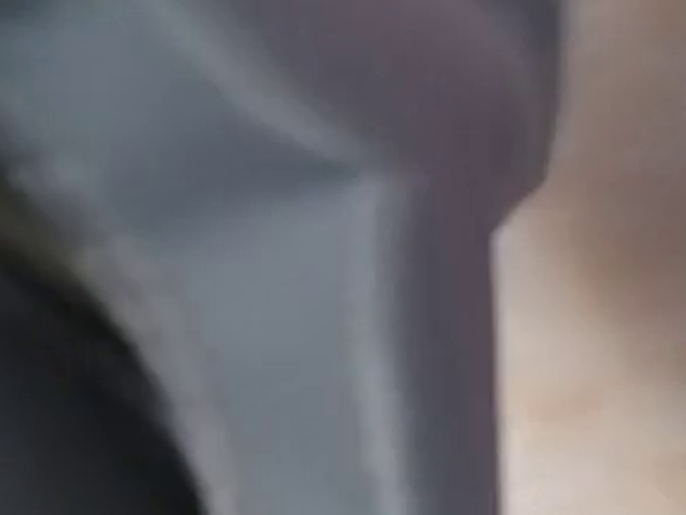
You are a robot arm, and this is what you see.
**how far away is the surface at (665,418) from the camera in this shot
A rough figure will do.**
Approximately 0.19 m.

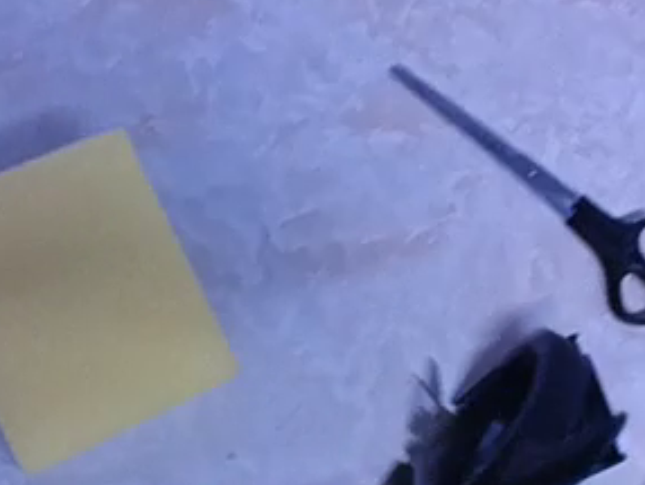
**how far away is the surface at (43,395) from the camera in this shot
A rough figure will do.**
Approximately 0.21 m.

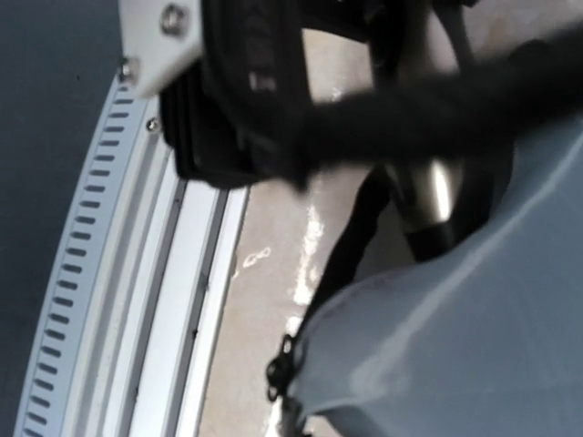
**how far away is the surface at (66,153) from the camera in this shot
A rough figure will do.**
Approximately 0.31 m.

